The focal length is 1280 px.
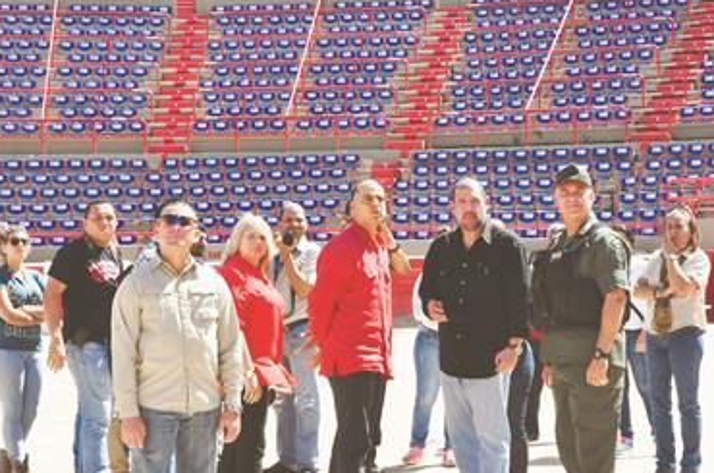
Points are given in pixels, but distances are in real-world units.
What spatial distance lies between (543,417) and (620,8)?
27.6 m

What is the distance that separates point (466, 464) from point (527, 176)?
2535cm

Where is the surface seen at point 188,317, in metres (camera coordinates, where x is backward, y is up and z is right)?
(-5.92, -0.37, -0.77)

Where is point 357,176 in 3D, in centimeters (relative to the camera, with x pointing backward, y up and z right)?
(-3391, 159, 3)

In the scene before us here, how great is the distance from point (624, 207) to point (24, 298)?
22.5 metres

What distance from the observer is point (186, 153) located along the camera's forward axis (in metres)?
35.4

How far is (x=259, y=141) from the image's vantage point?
35520 millimetres

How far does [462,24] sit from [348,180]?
8740 millimetres

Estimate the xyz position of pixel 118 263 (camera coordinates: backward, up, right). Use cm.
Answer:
(-865, -18, -159)

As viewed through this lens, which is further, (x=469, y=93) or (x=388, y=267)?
(x=469, y=93)

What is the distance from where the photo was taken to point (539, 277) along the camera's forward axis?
22.9ft

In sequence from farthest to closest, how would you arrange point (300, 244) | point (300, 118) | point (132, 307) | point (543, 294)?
point (300, 118), point (300, 244), point (543, 294), point (132, 307)

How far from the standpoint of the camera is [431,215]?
31.6 metres

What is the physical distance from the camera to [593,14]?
38.1 meters

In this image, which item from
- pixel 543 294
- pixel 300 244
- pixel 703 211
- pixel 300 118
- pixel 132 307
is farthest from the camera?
pixel 300 118

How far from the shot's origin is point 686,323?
8.58 meters

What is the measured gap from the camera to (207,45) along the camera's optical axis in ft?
131

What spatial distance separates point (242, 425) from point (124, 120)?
1174 inches

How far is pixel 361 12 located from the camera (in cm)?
4070

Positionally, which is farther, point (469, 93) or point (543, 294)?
point (469, 93)

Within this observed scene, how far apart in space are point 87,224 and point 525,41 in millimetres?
30773

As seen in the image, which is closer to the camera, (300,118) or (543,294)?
(543,294)

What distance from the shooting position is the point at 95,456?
27.1 feet
